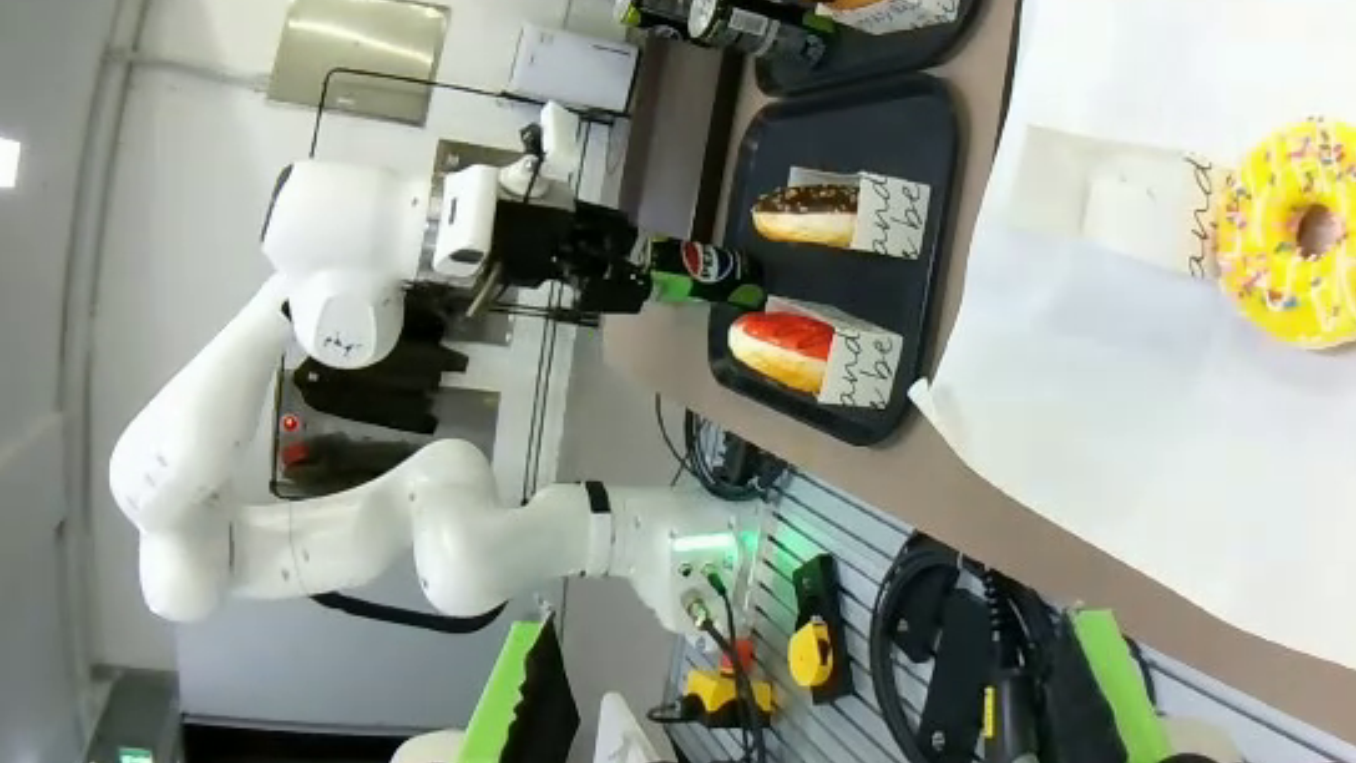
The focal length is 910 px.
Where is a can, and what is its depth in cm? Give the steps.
Pixel: (729, 18)
Edges: (690, 6), (826, 49)
Apparent size = √((826 - 690)² + (49 - 6)²) = 143 px
Real size ≈ 11.3 cm
Depth = focal length × real size / apparent size = 910 × 11.3 / 143 = 71.9 cm
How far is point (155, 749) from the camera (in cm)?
260.4
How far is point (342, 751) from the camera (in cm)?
315.3
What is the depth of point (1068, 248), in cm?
43.5
